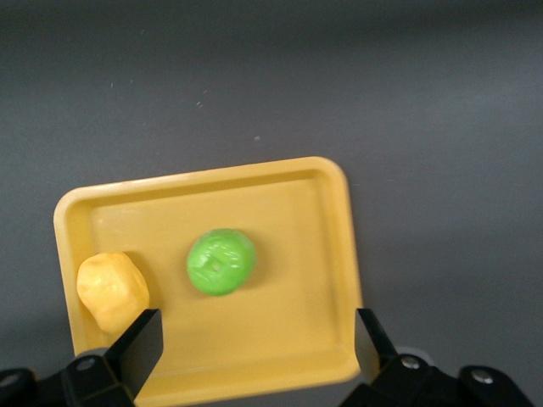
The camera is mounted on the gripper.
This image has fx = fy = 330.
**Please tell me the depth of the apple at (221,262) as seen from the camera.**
0.334 m.

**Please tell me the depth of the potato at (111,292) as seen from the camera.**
0.344 m.

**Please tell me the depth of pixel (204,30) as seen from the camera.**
0.385 m.

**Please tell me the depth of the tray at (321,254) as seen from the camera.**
0.399 m.

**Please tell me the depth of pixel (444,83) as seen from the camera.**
0.400 m.

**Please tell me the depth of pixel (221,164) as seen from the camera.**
0.391 m.

